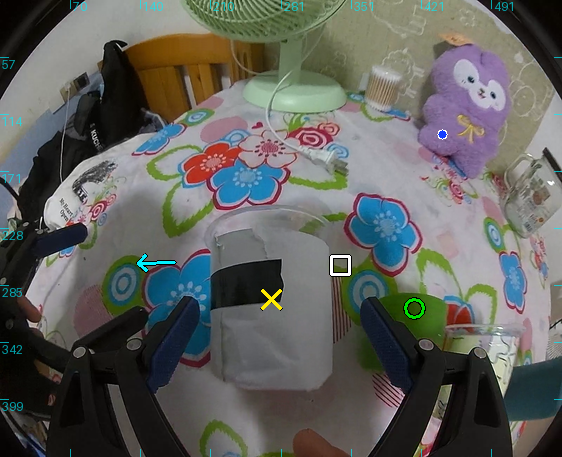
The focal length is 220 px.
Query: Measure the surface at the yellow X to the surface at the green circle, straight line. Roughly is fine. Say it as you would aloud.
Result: eighty-one millimetres
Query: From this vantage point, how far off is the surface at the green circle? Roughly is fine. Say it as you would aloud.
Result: ninety-nine millimetres
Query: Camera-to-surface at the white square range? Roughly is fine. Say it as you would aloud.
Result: one hundred sixty millimetres
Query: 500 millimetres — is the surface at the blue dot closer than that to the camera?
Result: yes
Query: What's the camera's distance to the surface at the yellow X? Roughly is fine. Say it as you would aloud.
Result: eighty-two millimetres
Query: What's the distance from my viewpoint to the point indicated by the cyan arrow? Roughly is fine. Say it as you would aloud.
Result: one hundred fifty-eight millimetres
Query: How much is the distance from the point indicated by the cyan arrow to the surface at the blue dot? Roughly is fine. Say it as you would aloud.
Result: three hundred ninety-one millimetres
